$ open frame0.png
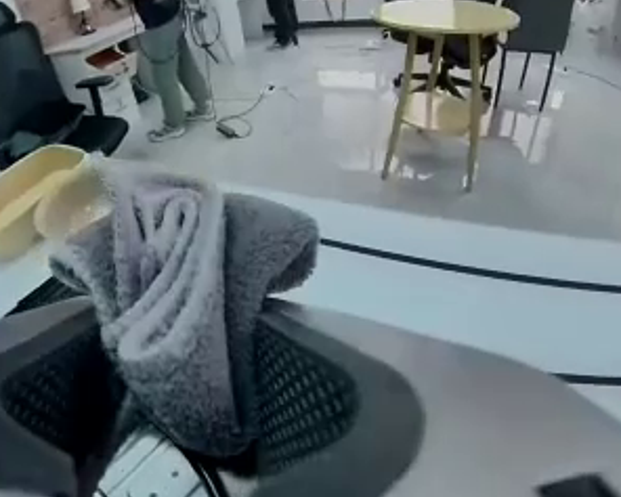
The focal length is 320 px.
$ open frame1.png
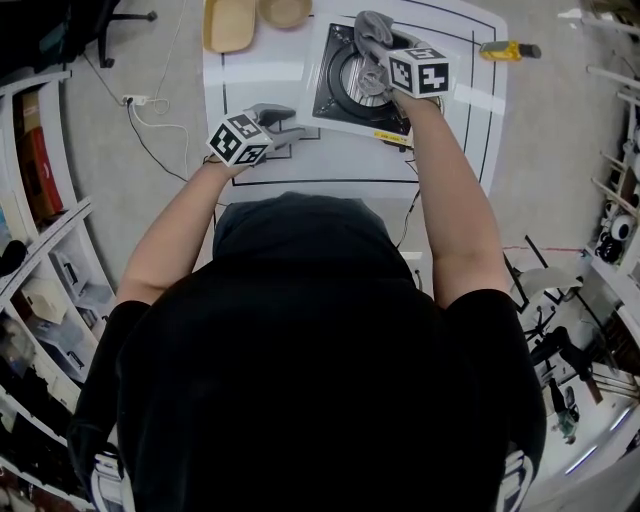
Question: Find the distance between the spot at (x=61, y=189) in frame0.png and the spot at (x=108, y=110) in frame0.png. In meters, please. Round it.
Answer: 2.2 metres

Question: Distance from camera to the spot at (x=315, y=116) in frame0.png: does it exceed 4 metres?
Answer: no

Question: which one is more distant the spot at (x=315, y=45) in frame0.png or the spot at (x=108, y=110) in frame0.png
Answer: the spot at (x=315, y=45) in frame0.png

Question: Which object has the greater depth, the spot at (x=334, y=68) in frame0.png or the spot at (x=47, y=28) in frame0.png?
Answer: the spot at (x=334, y=68) in frame0.png

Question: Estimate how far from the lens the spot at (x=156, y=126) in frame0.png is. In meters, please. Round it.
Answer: 2.1 metres

